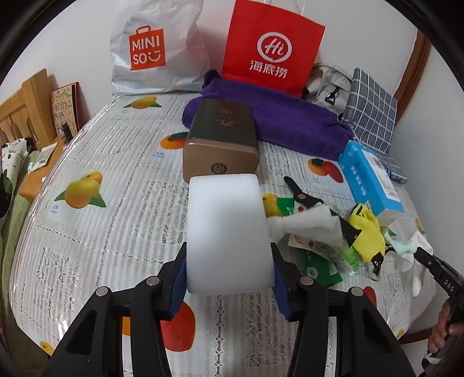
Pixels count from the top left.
Towing the blue tissue pack and the white foam sponge block at (229, 254) away from the lens together, is the blue tissue pack the trailing one?
A: no
B: yes

A

Which direction, left or right, should a viewer glance to move from the blue tissue pack over to the white foam sponge block at (229, 254) in this picture?
A: left
B: right

A

Would a student be correct in claiming the camera is closer to the white foam sponge block at (229, 254) than to the blue tissue pack?
A: yes
B: no

A

Suppose the blue tissue pack leans over sideways onto the white foam sponge block at (229, 254). Which side of the blue tissue pack should be propped, left or right, camera's view?
A: right
B: left

B

